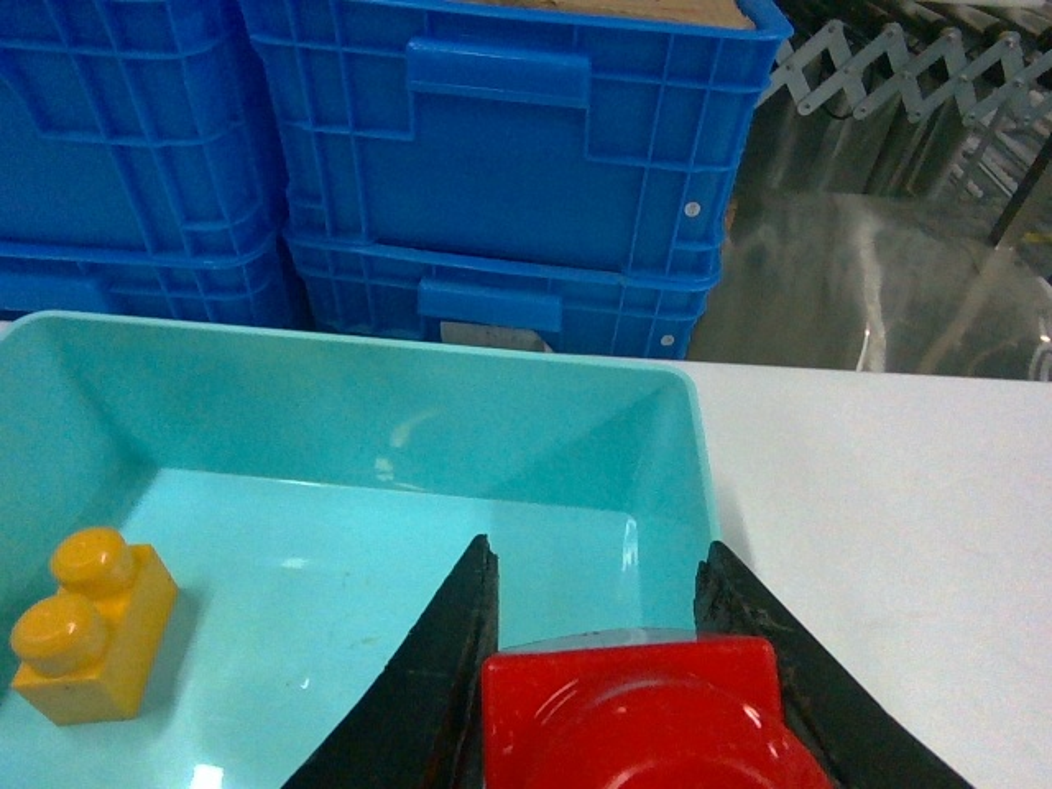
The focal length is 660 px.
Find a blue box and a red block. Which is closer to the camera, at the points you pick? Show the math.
Blue box: at (413, 419), depth ≈ 33.1 cm
Red block: at (641, 724), depth ≈ 6.1 cm
Depths: 6.1 < 33.1
Answer: red block
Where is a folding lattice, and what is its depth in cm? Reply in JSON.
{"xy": [896, 68], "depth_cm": 114.0}
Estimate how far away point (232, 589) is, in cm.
31.5
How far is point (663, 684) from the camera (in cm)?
6.4
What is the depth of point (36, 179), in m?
0.40
